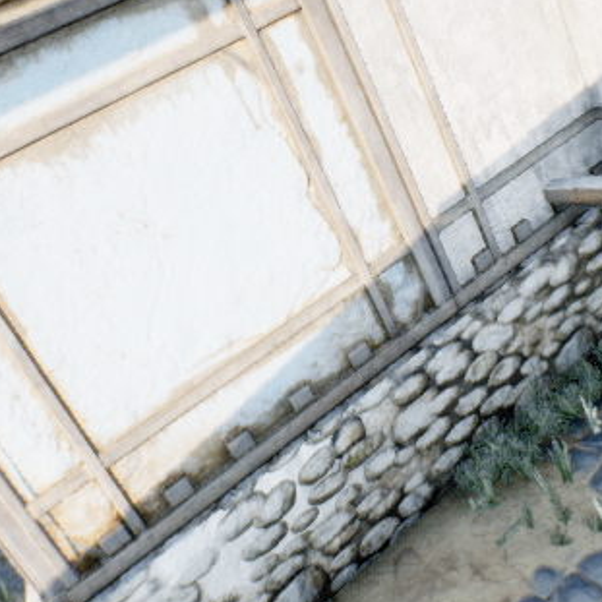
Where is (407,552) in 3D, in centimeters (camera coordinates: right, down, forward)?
(70, 158, 451)

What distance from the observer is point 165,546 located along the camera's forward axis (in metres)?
4.03

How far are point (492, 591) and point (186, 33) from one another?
370 cm

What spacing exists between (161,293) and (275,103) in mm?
1327

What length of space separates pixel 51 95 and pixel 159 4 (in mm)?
781

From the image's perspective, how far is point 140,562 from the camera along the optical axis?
4.02 m

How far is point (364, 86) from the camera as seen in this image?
3827 millimetres

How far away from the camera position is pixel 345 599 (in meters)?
4.45

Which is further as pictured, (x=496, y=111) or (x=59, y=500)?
(x=496, y=111)

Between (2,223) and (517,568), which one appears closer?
(2,223)

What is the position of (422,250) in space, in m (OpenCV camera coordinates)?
(0.85, -0.39, 4.35)

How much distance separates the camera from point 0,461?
3.56m

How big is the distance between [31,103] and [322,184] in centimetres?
176

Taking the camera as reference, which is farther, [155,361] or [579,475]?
[579,475]

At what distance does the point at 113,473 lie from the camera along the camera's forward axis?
3.85 metres

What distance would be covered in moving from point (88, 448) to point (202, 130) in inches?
74.9

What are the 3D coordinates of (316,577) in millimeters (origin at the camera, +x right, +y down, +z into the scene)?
(98, 1697, 4415)

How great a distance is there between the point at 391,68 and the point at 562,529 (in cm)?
306

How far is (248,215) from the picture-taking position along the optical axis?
378 cm

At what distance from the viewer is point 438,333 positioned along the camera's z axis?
4506mm

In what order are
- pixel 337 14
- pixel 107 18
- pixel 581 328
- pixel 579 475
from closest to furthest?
1. pixel 107 18
2. pixel 337 14
3. pixel 579 475
4. pixel 581 328

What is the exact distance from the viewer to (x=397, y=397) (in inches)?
172

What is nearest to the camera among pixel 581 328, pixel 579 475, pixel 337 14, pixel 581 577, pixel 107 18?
pixel 107 18
